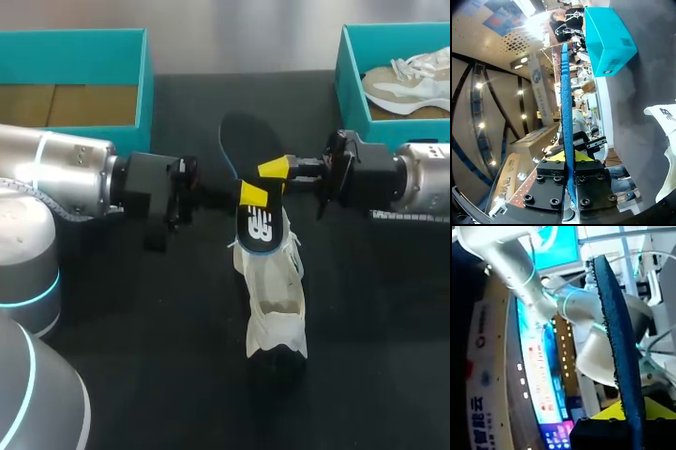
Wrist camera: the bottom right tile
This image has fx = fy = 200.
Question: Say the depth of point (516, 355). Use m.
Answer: The depth is 6.225 m.

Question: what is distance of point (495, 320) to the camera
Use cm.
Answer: About 532.2 cm.

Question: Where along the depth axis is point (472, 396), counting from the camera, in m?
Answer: About 5.070 m.

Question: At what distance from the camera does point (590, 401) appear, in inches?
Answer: Around 254.2 in.

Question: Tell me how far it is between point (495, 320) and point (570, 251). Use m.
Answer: About 4.345 m.

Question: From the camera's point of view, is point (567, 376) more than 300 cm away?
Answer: yes

